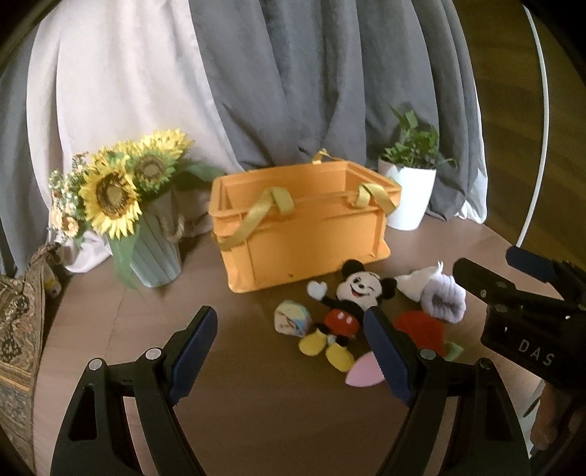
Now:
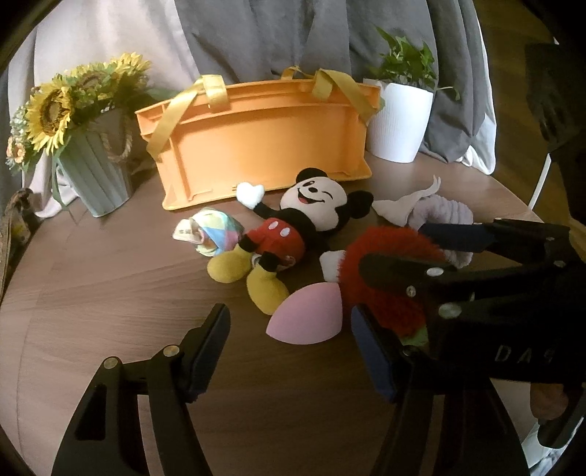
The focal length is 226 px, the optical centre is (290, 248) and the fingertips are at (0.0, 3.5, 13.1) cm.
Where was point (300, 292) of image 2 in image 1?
[362, 358]
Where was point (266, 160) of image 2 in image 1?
[318, 254]
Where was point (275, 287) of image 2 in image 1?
[348, 356]
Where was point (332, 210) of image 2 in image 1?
[374, 299]
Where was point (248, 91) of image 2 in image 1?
[309, 204]
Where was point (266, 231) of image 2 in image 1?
[336, 320]
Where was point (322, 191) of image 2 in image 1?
[367, 287]
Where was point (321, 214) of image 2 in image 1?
[368, 304]
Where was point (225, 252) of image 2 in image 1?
[309, 335]
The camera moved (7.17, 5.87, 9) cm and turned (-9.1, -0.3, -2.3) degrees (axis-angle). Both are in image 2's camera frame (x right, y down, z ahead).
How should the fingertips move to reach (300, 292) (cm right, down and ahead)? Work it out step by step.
In image 1: (362, 358)
Lens distortion: too large to triangulate
Depth ~ 13.8 cm
Right of the camera = (x - centre x) * depth / focal length = (300 - 290) * 13.8 / 226 = 0.6 cm
Down from the camera = (y - centre y) * depth / focal length = (292 - 248) * 13.8 / 226 = 2.7 cm
Offset = (right, down, depth) - fingertips = (0.6, 2.7, 13.8) - (0.0, 3.5, 13.1) = (0.6, -0.8, 0.7) cm
Between the fingers? maybe
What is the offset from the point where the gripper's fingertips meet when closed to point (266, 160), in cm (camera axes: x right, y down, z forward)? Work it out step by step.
In image 1: (318, 254)
Lens distortion: too large to triangulate
Depth ~ 25.5 cm
Right of the camera ~ -2.8 cm
Down from the camera ~ -10.6 cm
Offset = (right, down, depth) - fingertips = (-2.8, -10.6, 25.5) - (0.0, 3.5, 13.1) = (-2.8, -14.1, 12.4) cm
Between the fingers? no
